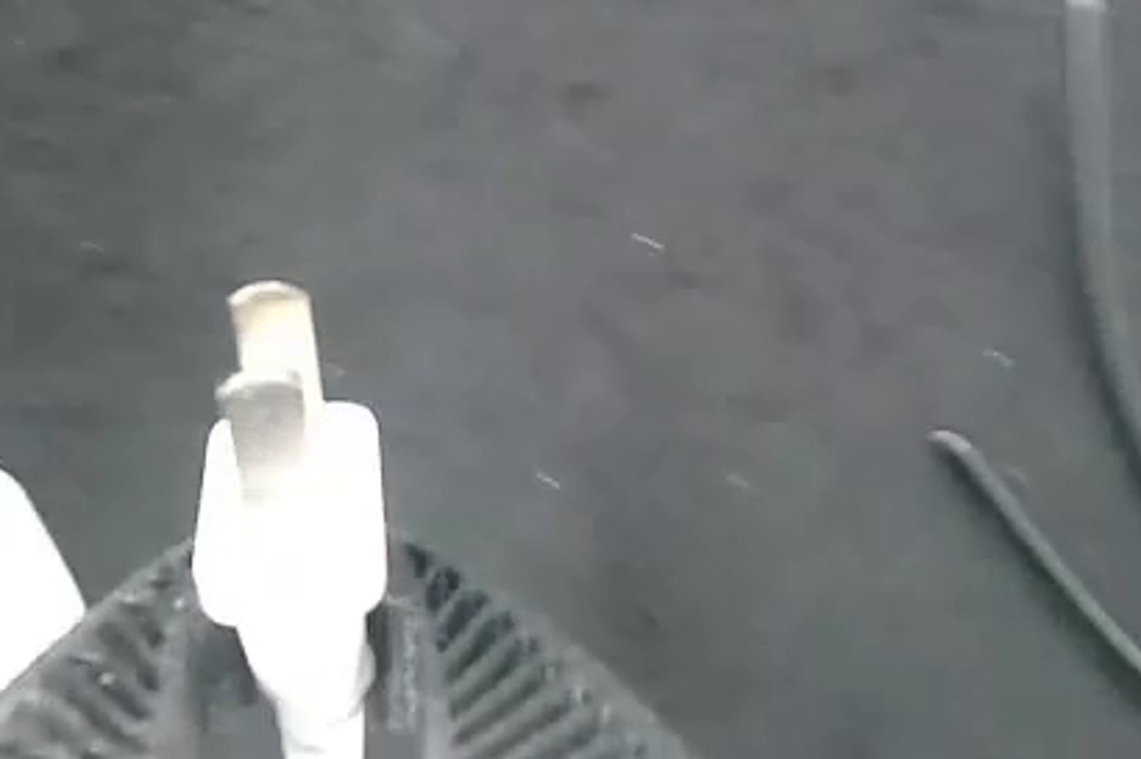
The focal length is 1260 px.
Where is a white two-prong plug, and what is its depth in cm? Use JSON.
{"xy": [288, 549], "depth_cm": 11.2}
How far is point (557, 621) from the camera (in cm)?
19.0
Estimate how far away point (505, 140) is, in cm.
19.8
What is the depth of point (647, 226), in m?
0.199
